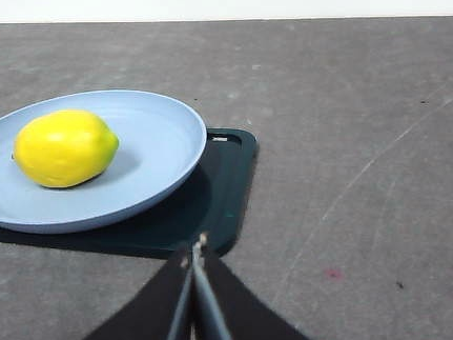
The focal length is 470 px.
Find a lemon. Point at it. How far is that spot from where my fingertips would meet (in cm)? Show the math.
Where the fingertips would meet: pixel (197, 278), depth ≈ 12.3 cm
Lemon: pixel (64, 147), depth ≈ 33.7 cm
Forward = object depth - fingertip depth = 33.7 - 12.3 = 21.4 cm
Right of the fingertips ≈ -9.3 cm
Down from the fingertips ≈ -4.2 cm
Distance = √(forward² + right² + down²) = √(21.4² + (-9.3)² + (-4.2)²) = 23.7 cm
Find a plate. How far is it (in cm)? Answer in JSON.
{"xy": [160, 132], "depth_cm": 41.4}
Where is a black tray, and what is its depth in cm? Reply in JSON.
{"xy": [209, 203], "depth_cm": 34.4}
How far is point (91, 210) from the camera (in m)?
0.343
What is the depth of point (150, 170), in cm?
37.6
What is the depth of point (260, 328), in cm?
8.6
